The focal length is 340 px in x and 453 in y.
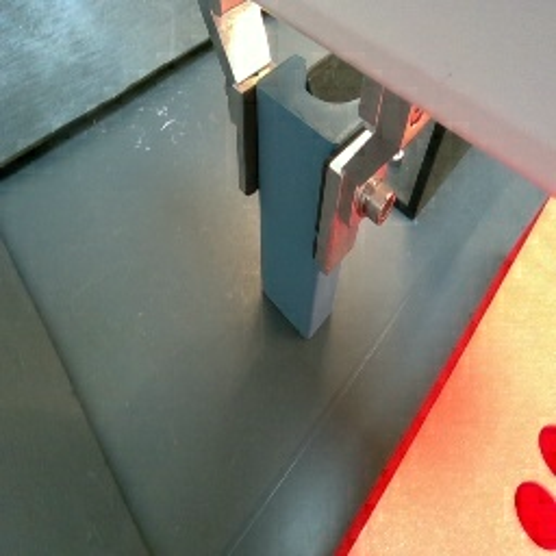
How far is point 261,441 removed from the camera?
6.56 inches

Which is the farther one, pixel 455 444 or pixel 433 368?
pixel 433 368

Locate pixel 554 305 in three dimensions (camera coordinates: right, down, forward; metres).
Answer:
(0.120, 0.008, 0.143)

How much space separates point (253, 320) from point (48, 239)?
14.3cm

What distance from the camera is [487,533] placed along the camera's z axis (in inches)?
4.16

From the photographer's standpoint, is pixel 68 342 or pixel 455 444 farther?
pixel 68 342

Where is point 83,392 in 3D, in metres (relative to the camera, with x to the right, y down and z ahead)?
(-0.099, 0.044, 0.177)

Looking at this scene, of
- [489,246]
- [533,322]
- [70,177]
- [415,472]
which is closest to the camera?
[415,472]

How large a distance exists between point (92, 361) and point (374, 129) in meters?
0.167

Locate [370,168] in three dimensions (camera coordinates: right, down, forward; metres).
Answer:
(0.030, -0.026, 0.104)

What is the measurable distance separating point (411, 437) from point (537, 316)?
7.0cm

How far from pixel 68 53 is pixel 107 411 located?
21.5 centimetres

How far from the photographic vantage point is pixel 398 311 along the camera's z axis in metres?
0.200

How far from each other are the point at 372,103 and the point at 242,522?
138 millimetres

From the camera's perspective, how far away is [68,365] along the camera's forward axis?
7.22 inches

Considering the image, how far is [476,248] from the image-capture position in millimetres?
221

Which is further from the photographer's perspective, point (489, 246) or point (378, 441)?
point (489, 246)

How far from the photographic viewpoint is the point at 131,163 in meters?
0.255

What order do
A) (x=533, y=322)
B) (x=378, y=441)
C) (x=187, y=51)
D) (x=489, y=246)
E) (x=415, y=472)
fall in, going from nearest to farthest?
(x=415, y=472) < (x=533, y=322) < (x=378, y=441) < (x=489, y=246) < (x=187, y=51)

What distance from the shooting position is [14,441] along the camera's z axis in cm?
13.5

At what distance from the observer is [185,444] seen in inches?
6.53

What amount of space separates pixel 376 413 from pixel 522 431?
0.065 m

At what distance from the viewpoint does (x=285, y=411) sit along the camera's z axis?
0.568 ft
